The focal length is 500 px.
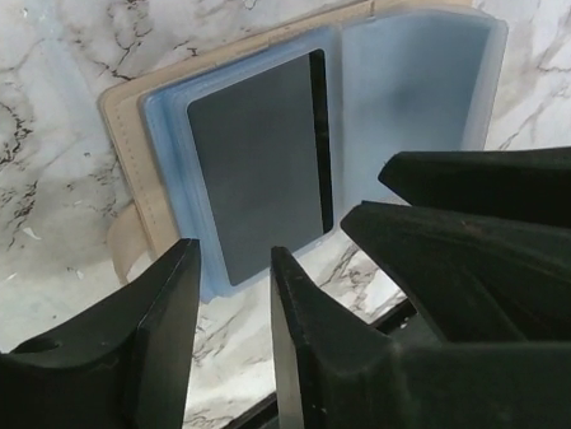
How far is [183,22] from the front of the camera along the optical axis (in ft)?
0.481

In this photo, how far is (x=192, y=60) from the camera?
153 millimetres

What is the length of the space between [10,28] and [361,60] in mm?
122

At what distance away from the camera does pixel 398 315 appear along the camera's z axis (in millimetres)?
332

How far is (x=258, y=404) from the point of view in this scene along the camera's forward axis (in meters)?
0.293

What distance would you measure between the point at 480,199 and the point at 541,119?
17.4 cm

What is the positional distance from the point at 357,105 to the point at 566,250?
10.2 cm

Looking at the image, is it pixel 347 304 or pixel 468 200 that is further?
pixel 347 304

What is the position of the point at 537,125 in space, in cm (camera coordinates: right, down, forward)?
(15.1, -5.4, 30.6)

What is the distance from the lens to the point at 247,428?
30.8 cm

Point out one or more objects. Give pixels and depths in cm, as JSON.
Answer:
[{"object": "dark grey card", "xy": [261, 172], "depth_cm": 18.2}]

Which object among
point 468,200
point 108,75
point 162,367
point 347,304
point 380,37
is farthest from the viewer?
point 347,304

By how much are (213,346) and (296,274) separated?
0.136m

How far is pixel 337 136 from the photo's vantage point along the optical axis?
0.200 m

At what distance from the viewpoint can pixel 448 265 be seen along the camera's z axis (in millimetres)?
143

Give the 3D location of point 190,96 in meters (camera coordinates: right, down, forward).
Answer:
(-0.029, -0.036, 0.151)

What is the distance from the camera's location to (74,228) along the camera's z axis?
162 millimetres

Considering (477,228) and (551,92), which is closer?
(477,228)
